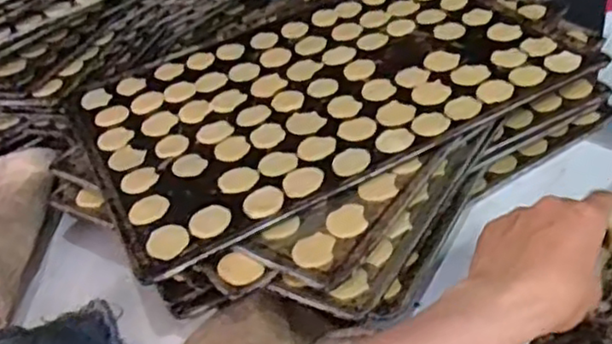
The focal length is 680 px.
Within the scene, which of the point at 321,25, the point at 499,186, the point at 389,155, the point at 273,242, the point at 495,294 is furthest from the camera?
the point at 321,25

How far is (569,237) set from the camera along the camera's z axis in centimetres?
42.1

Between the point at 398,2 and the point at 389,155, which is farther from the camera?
the point at 398,2

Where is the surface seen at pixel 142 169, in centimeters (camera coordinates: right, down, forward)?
(-14.2, -0.2, 59.8)

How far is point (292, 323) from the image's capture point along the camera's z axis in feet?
1.690

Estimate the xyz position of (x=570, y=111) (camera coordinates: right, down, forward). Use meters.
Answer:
(0.249, -0.057, 0.627)

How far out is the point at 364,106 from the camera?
62.5 cm

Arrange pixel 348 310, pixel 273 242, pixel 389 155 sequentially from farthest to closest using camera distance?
1. pixel 389 155
2. pixel 273 242
3. pixel 348 310

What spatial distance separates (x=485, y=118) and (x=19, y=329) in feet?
1.406

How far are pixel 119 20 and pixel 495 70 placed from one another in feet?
1.531

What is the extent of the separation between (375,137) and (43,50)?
1.348 feet

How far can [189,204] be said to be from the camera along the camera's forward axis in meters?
0.549

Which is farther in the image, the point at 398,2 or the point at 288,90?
the point at 398,2

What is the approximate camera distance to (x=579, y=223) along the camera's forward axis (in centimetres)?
42.9

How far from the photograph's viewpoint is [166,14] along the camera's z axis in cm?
88.4

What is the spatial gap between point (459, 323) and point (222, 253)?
203 millimetres

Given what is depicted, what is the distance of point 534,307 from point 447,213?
0.191 meters

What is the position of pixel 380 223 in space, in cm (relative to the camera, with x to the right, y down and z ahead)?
(5.6, 3.8, 50.6)

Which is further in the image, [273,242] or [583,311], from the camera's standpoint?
[273,242]

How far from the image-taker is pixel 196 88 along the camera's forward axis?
2.305ft

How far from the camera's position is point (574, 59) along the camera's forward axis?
0.618 meters

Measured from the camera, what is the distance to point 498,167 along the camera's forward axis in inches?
25.49

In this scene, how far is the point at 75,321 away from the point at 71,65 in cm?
31.9
